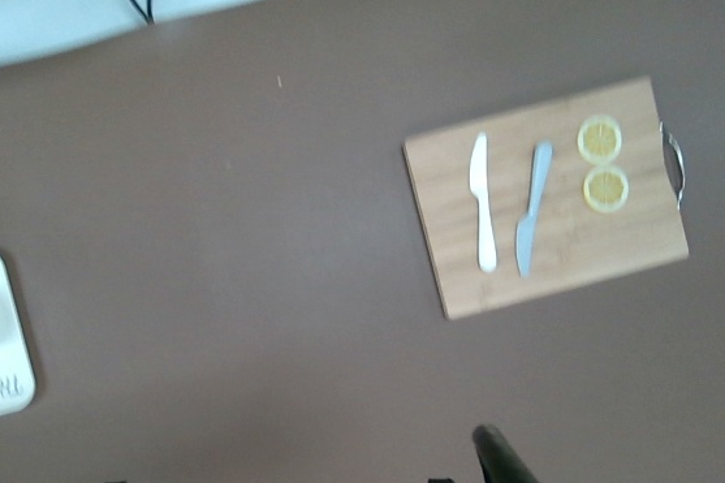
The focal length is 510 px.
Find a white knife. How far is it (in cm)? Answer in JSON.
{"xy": [486, 249], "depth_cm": 64.9}
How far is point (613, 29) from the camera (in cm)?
65.7
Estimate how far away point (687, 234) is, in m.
0.666
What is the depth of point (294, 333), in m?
0.670
